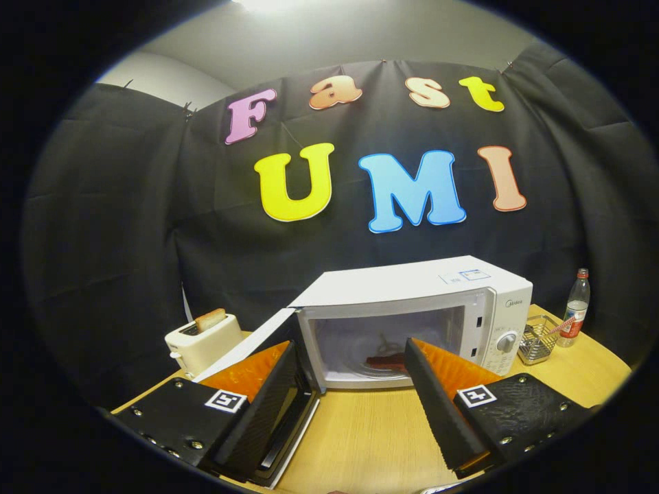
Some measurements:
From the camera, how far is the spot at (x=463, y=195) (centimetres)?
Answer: 63.3 cm
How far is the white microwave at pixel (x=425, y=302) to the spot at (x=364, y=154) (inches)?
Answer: 24.6 in
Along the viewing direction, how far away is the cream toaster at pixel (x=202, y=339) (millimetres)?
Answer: 402 mm
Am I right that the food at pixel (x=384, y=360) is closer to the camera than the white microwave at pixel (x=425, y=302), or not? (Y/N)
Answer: N
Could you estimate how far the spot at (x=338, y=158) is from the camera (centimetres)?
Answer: 72.8 cm
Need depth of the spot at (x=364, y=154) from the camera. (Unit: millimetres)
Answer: 705 mm
